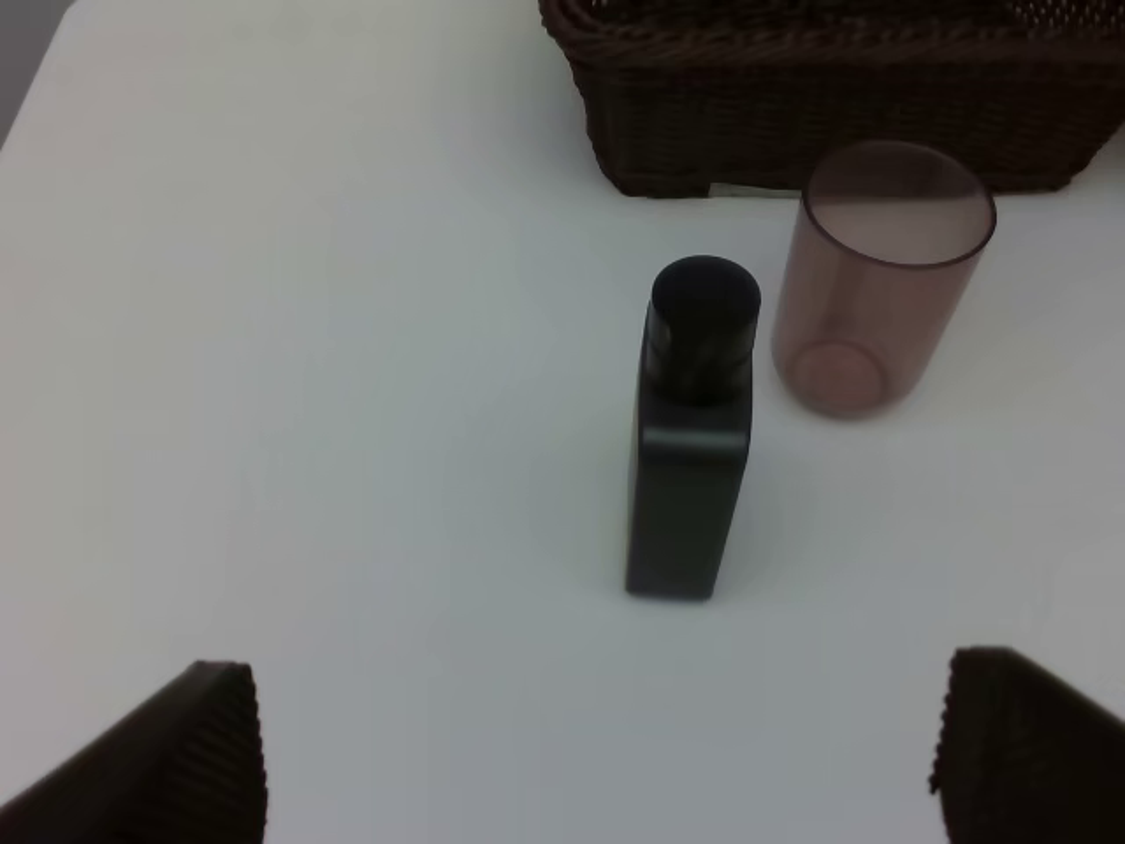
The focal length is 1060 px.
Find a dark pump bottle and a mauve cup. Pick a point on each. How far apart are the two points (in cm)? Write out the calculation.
Dark pump bottle: pixel (696, 368), depth ≈ 30.3 cm
Mauve cup: pixel (897, 220), depth ≈ 40.0 cm
Difference in the image plane ≈ 10.5 cm
Depth difference = 40.0 − 30.3 = 9.7 cm
Distance = √(difference in the image plane² + depth difference²) = √(10.5² + 9.7²) = 14.3 cm
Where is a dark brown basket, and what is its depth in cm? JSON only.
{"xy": [705, 92], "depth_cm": 44.5}
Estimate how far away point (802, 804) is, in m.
0.342
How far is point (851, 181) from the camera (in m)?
0.393
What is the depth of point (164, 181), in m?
0.511
